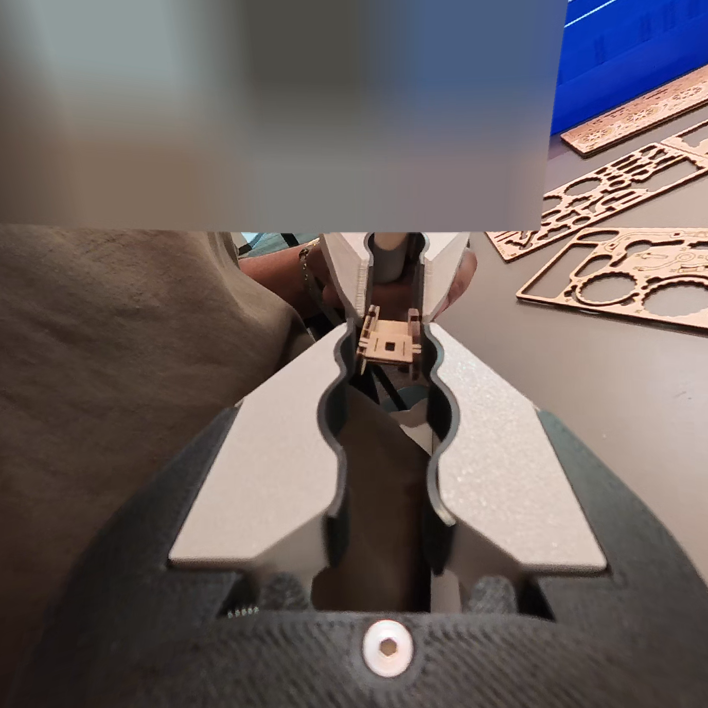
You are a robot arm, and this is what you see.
depth reading for the point at (461, 704): 1.7 inches
larger camera distance the point at (291, 396) or the point at (678, 73): the point at (678, 73)
the point at (570, 215) distance from viewpoint: 13.4 inches
the point at (627, 143) distance from viewpoint: 15.3 inches
